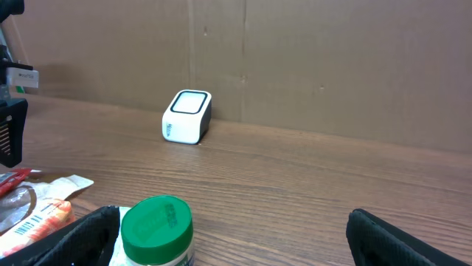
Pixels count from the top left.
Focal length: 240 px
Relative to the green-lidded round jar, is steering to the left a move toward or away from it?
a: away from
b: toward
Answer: b
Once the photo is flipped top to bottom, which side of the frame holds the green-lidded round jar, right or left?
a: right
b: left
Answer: b
